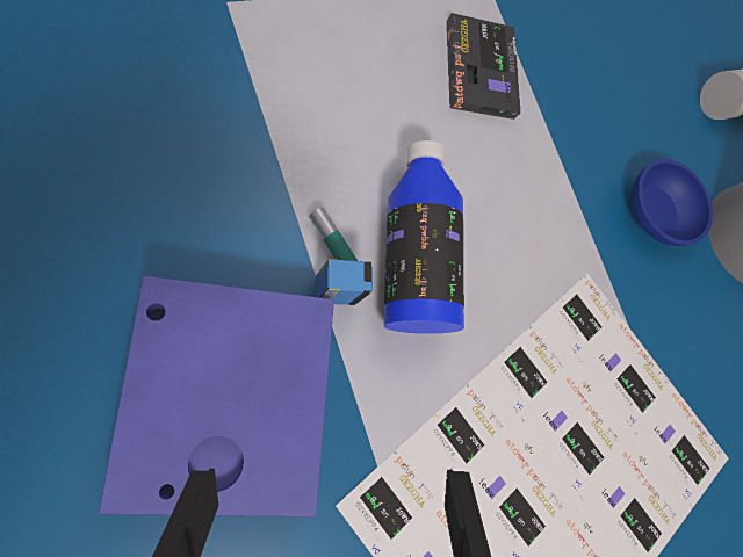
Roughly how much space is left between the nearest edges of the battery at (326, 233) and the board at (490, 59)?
~16.2 cm
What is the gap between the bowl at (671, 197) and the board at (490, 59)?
~12.8 cm
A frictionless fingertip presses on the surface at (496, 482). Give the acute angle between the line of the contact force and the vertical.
~0°
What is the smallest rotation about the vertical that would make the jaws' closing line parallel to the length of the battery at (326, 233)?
~56°
